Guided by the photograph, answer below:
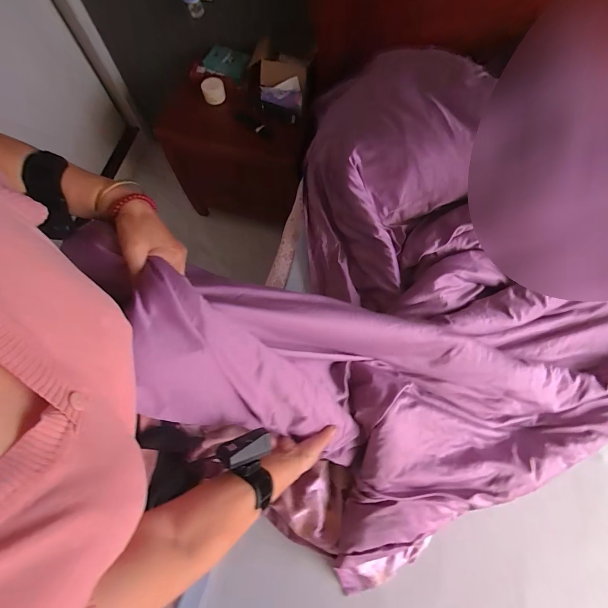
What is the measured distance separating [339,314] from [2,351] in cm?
41.6

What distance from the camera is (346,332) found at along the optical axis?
542 mm

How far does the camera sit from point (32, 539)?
0.156m

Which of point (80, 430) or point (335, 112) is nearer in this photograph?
point (80, 430)

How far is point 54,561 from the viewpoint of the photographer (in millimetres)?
161

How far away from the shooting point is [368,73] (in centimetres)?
87.4

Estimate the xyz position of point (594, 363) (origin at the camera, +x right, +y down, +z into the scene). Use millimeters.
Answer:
(716, 146, 781)

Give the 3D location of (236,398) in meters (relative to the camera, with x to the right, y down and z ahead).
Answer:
(-0.094, 0.131, 0.438)

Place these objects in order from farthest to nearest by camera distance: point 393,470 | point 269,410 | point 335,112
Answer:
point 335,112, point 393,470, point 269,410

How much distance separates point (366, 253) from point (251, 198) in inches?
25.29

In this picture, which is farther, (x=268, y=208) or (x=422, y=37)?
(x=268, y=208)

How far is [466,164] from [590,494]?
2.768ft

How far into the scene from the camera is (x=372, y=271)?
83.3 centimetres

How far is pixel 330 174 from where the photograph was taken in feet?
3.433

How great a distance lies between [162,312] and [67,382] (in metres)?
0.148

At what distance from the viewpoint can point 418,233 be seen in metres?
0.829

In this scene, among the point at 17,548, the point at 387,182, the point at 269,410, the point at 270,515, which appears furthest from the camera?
the point at 387,182

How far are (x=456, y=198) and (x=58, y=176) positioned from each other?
2.575 ft

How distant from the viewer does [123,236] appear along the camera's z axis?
352mm

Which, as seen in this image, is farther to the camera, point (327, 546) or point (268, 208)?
point (268, 208)

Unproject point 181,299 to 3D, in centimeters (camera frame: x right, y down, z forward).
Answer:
(-13.7, -0.6, 35.5)

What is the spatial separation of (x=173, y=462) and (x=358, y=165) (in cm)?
82.6

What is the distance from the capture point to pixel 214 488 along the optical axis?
374 millimetres
